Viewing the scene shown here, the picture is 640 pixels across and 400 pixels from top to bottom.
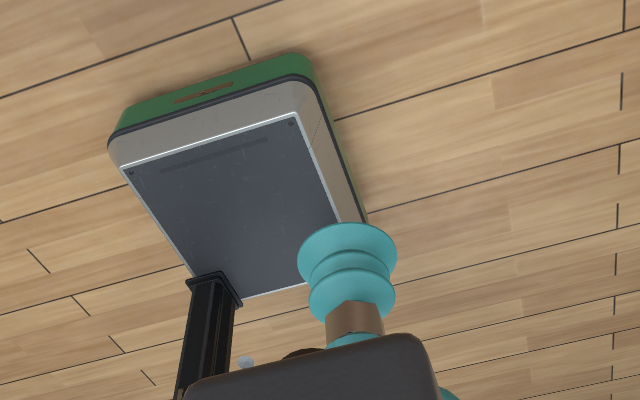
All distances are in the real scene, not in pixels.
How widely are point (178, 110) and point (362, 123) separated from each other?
47.5 centimetres

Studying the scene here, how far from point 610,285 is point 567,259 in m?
0.229

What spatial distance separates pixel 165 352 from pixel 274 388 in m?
2.030

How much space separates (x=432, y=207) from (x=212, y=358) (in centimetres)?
76.2

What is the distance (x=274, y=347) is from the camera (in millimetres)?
1958

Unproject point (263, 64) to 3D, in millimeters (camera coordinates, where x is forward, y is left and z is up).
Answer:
(1197, 125, 300)

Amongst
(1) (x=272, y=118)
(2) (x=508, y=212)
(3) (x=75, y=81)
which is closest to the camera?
(1) (x=272, y=118)

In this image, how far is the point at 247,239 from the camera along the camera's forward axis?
1.283 meters

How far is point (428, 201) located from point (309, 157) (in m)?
0.544

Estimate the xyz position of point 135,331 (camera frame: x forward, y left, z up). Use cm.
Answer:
(186.4, 63.6, -45.3)

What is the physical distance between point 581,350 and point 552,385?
0.778ft

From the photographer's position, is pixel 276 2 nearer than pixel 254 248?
Yes

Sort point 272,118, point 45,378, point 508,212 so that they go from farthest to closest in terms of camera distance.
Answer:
point 45,378 → point 508,212 → point 272,118

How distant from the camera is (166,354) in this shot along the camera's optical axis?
76.89 inches

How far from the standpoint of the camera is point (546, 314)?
1914 millimetres

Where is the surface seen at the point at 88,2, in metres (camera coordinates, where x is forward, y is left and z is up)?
(1.168, 0.500, 0.427)

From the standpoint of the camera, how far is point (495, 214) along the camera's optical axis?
160.7cm

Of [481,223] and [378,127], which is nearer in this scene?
[378,127]

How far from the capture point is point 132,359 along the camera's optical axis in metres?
1.962

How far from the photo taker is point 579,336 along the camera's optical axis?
2005 millimetres

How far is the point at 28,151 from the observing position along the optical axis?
139.4cm

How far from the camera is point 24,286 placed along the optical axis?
1.701 metres

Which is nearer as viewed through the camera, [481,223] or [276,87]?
[276,87]
